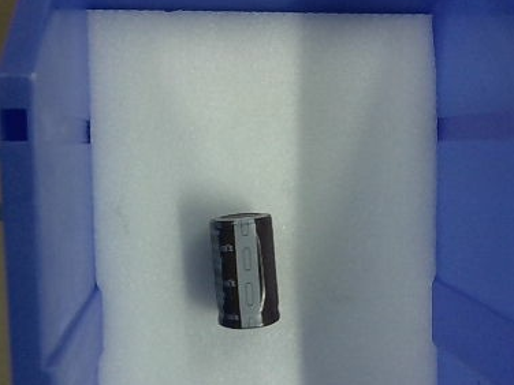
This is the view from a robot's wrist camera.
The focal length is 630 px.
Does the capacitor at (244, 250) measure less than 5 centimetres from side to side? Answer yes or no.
Yes.
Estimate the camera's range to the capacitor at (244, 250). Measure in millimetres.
Depth: 303 millimetres.
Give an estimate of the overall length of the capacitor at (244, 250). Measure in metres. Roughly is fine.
About 0.06 metres.
